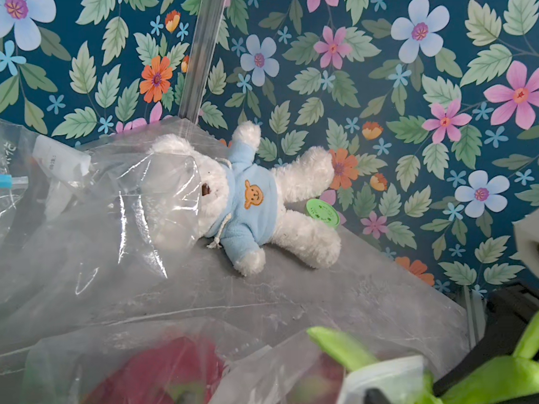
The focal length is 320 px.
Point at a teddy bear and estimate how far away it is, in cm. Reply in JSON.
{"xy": [246, 217], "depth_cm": 45.3}
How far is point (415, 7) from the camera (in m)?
0.52
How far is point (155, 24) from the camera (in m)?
0.54
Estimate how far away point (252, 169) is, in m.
0.48
